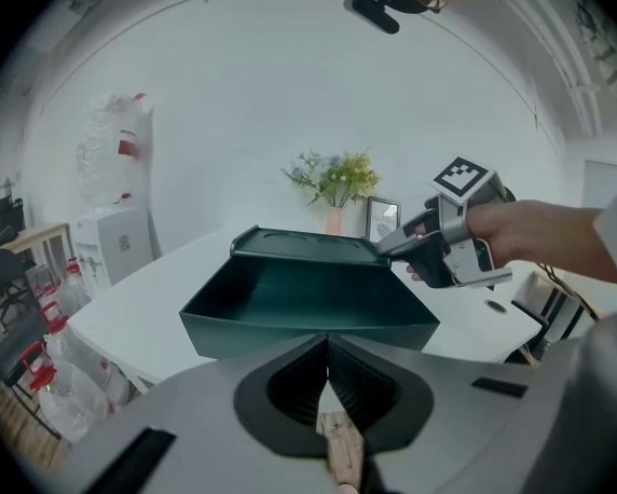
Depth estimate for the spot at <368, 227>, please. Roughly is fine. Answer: approximately 62 centimetres
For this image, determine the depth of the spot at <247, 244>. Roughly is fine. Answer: approximately 25 centimetres
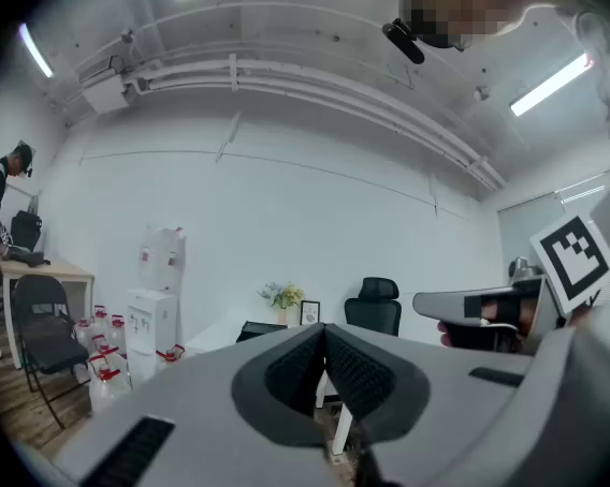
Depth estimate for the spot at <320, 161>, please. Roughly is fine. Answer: approximately 151 centimetres
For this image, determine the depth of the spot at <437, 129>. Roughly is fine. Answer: approximately 121 centimetres
